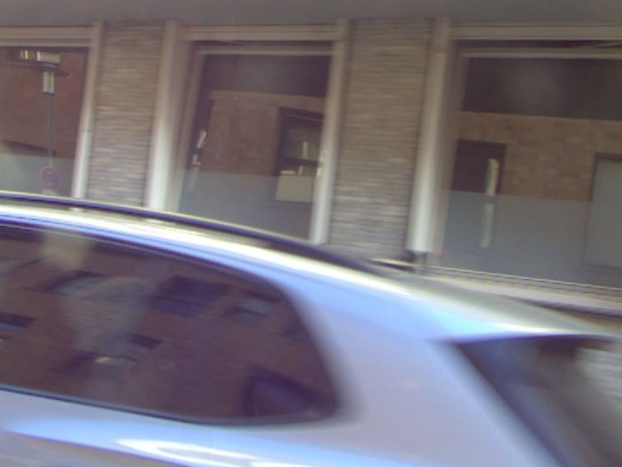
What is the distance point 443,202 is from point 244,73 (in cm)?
172

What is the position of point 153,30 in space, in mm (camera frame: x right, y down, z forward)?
(-1091, -1333, 6084)

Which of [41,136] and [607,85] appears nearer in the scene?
[607,85]

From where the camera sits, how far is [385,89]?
551cm

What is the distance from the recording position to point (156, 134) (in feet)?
19.5

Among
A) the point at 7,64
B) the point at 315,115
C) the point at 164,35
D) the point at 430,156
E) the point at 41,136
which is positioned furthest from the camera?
the point at 41,136

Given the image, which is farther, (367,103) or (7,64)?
(7,64)

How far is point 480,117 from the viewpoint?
9257 millimetres

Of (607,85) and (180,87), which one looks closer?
(607,85)

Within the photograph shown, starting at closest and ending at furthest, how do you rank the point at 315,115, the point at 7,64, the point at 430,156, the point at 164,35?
the point at 430,156, the point at 164,35, the point at 7,64, the point at 315,115

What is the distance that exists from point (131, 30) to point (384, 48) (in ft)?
5.84

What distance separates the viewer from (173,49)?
5.98 m

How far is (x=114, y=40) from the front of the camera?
243 inches

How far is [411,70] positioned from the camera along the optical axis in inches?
215

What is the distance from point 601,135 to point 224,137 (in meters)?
2.40

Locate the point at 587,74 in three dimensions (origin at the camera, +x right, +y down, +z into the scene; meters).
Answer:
(1.59, -0.90, 5.64)

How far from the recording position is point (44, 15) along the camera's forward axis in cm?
621

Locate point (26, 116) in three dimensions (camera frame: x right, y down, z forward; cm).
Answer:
(-344, -136, 1051)

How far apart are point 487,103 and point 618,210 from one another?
11.2ft

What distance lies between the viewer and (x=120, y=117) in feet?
20.1

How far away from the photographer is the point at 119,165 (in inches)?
239

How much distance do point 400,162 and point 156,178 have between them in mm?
1636

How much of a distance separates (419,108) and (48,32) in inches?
113
